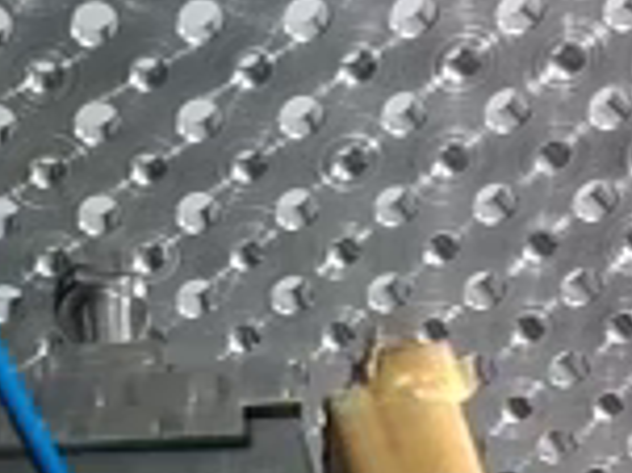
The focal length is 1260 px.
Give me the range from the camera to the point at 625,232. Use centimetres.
27.2 centimetres.
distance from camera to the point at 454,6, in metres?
0.243 metres.
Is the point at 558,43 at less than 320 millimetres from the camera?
Yes.
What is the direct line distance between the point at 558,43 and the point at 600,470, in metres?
0.104 metres.
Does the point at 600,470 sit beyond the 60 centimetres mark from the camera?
No.
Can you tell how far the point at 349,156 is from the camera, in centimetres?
25.5 centimetres.
